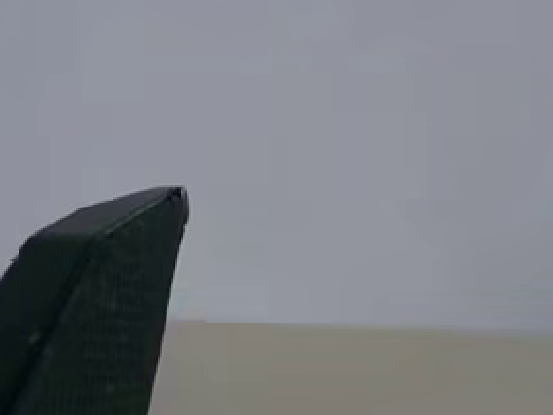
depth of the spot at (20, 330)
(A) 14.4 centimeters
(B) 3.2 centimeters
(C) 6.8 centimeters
(C) 6.8 centimeters
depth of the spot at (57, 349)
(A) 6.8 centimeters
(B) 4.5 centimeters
(A) 6.8 centimeters
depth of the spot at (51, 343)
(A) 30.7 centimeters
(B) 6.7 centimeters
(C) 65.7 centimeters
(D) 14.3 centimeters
(B) 6.7 centimeters
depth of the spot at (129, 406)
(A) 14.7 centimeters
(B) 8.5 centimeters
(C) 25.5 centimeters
(B) 8.5 centimeters
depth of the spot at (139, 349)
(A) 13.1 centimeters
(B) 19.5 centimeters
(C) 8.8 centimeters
(C) 8.8 centimeters
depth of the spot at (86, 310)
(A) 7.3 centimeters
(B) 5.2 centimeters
(A) 7.3 centimeters
